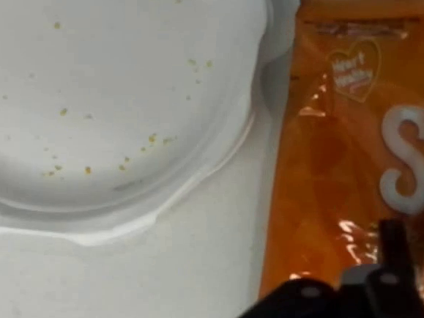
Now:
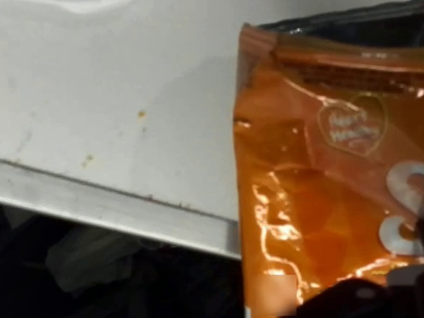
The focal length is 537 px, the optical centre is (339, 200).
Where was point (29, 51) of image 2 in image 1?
[38, 281]
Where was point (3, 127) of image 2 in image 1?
out of view
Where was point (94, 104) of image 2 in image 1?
out of view
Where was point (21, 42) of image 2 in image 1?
[31, 272]
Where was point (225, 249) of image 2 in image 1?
out of view
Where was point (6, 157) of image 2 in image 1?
out of view
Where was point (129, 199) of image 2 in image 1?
out of view
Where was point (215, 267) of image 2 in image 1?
out of view
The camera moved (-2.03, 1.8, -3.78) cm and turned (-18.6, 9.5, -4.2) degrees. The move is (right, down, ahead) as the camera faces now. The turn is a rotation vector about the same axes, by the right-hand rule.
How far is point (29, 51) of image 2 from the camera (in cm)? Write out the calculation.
Match in image 1: (38, 281)
Lens distortion: small
With the camera's turn undone = (38, 281) rotated by (18.6, -9.5, 4.2) degrees = (-96, 75)
Shift in x = -96 - 29 = -125 px
Pixels from centre = -96 - 339 = -435 px
Depth = (focal length * move right - pixels from centre * move ahead) / shift = (537 * (-2.03) - (-435) * (-3.78)) / (-125) = (-1090.11 - 1644.3) / (-125) = -2734.41 / (-125) = 21.9 cm
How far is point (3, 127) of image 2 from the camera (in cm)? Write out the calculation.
Match in image 1: out of view, so can't triangulate
Depth ~ 22.3 cm
